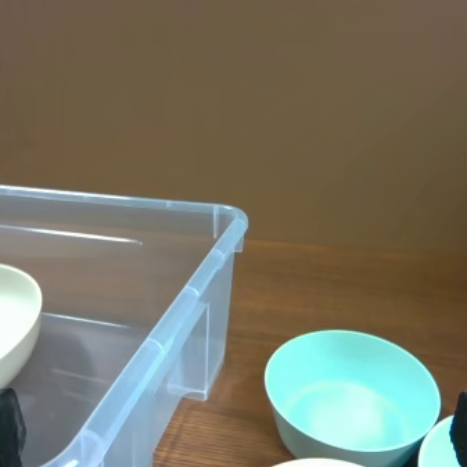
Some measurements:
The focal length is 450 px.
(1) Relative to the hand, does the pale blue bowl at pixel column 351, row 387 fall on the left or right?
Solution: right
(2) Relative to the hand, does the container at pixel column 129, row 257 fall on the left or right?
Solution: left
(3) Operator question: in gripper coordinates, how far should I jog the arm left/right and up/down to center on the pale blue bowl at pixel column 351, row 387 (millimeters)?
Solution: 81 millimeters to the right, 182 millimeters down
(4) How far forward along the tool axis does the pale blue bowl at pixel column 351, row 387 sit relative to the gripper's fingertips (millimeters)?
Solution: 213 millimeters
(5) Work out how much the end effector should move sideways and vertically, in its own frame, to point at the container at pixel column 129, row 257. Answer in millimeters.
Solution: 111 millimeters to the left, 105 millimeters down
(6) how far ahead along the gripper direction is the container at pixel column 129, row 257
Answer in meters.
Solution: 0.294 meters
